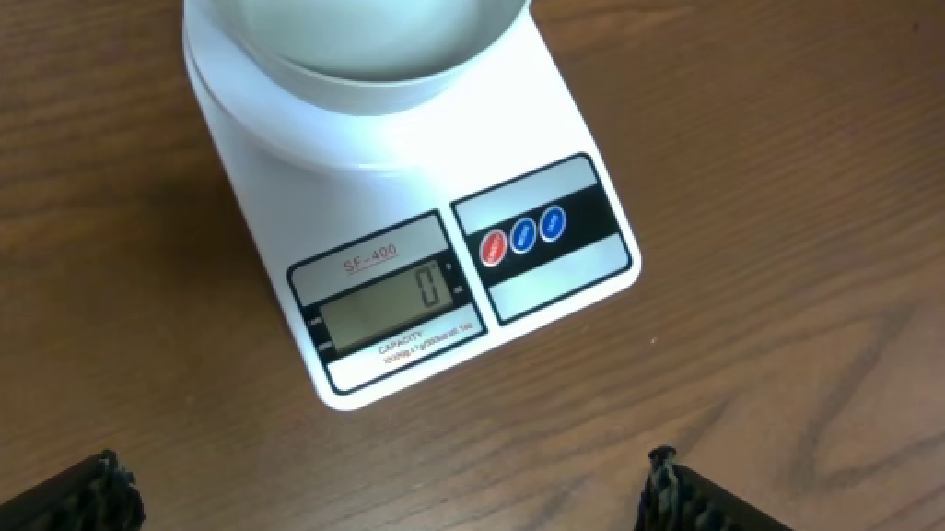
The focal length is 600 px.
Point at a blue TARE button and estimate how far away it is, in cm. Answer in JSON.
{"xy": [555, 214], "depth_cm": 25.6}
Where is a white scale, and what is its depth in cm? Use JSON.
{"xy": [435, 218], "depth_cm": 24.7}
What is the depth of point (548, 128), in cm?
26.0
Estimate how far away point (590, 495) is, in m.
0.253
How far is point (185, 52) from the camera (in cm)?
27.1
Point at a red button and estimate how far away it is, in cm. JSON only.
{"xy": [492, 249], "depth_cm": 25.0}
